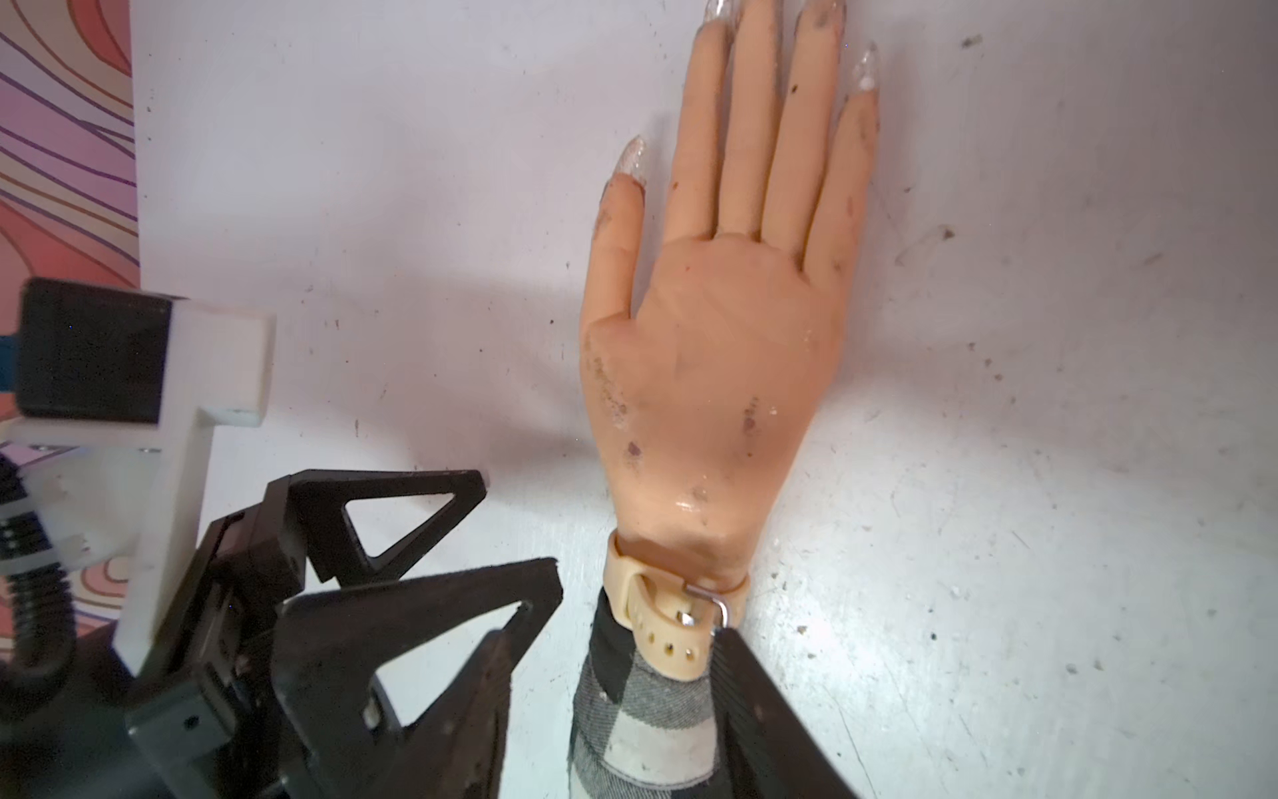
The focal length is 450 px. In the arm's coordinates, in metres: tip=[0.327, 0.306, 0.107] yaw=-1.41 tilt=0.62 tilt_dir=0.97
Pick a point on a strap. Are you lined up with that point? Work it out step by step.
Strap: at (671, 614)
Spot straight below the gripper: (704, 555)
Offset right in the picture ≈ -0.008 m
Offset up in the picture ≈ -0.017 m
Picture right, in the arm's axes = (cos(yaw), sin(yaw)) = (cos(-1.41), sin(-1.41)) = (0.160, -0.987)
Picture up, in the arm's axes = (-sin(yaw), cos(yaw)) = (0.987, 0.160)
Move = offset right * picture right + offset up * picture up = -0.008 * (0.160, -0.987) + (-0.017) * (0.987, 0.160) = (-0.018, 0.005) m
New position = tip + move = (0.327, 0.306) + (-0.018, 0.005) = (0.309, 0.311) m
Distance to move = sqrt((-0.018)^2 + 0.005^2) = 0.019 m
Lined up (within 0.02 m)? 0.019 < 0.02, so yes
